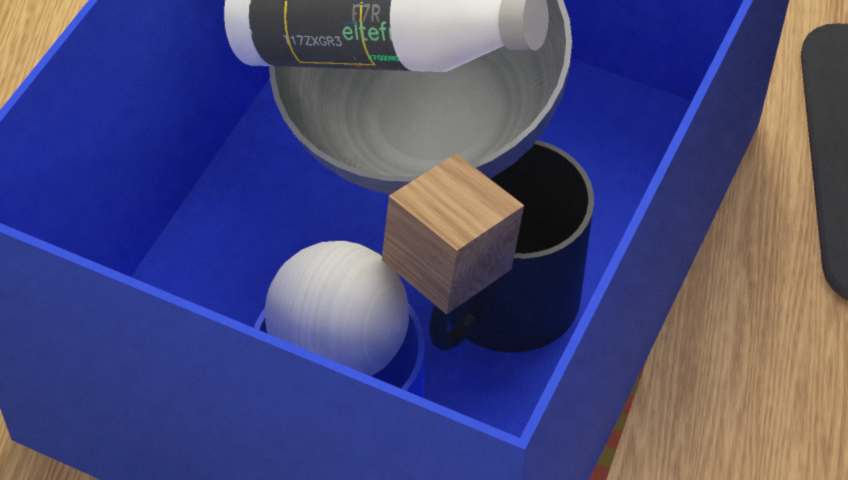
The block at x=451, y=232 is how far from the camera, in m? 0.855
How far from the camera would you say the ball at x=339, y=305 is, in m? 0.875
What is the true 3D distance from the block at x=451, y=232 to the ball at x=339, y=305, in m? 0.067
